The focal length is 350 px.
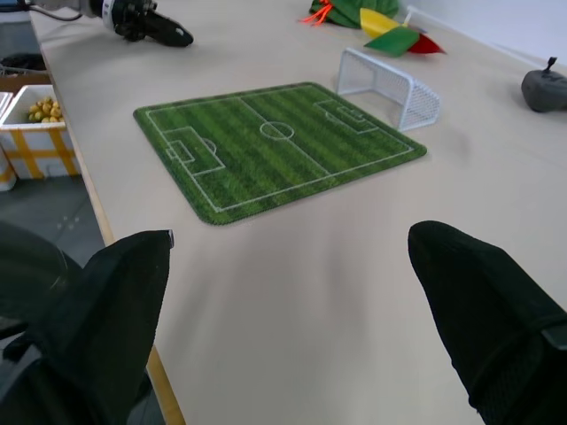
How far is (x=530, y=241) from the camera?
0.829 feet

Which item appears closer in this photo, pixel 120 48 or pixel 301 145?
pixel 301 145

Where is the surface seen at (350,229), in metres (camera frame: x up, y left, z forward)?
(-0.014, -0.052, 0.250)

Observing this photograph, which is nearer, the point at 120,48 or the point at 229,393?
the point at 229,393

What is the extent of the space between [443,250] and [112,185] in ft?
0.831

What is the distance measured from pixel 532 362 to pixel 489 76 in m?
0.609

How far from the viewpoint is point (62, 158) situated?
141.1cm

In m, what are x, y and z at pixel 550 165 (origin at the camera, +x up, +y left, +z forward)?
(0.045, -0.271, 0.343)

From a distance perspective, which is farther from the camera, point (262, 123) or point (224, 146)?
point (262, 123)

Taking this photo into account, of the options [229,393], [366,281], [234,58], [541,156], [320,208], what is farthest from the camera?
[234,58]

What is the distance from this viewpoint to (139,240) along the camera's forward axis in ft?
0.269

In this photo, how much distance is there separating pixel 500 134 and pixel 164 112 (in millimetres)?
371

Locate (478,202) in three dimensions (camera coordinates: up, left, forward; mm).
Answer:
(6, -166, 286)

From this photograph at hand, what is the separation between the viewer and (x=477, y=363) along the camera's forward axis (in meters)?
0.071

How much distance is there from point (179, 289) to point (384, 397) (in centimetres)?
12.1

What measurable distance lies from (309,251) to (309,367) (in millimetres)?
80

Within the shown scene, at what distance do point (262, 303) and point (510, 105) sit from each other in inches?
17.80

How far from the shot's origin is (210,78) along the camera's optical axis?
17.63 inches

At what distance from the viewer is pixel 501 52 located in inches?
25.91

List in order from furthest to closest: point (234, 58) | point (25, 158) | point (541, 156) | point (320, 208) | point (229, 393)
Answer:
1. point (25, 158)
2. point (234, 58)
3. point (541, 156)
4. point (320, 208)
5. point (229, 393)

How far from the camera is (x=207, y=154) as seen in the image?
310 mm

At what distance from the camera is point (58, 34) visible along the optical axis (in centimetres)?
53.9

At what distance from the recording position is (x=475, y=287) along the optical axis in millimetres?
71
